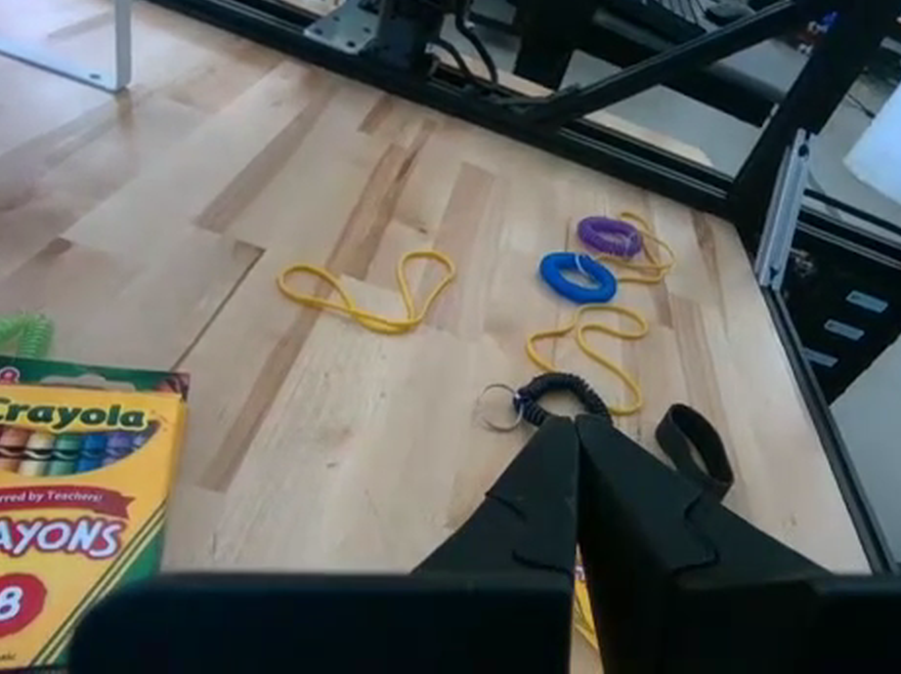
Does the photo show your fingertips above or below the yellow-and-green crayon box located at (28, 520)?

above

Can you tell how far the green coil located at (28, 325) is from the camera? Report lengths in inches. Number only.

10.3

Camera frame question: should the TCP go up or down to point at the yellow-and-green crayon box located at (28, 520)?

down

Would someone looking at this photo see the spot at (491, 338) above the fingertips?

yes

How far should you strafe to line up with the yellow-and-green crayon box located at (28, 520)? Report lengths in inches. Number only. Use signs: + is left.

+6.5

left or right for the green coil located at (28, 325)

left

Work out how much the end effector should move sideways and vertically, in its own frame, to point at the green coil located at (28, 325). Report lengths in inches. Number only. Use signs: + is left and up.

(+8.5, -1.3)

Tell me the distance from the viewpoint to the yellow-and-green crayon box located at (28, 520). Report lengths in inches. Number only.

7.8

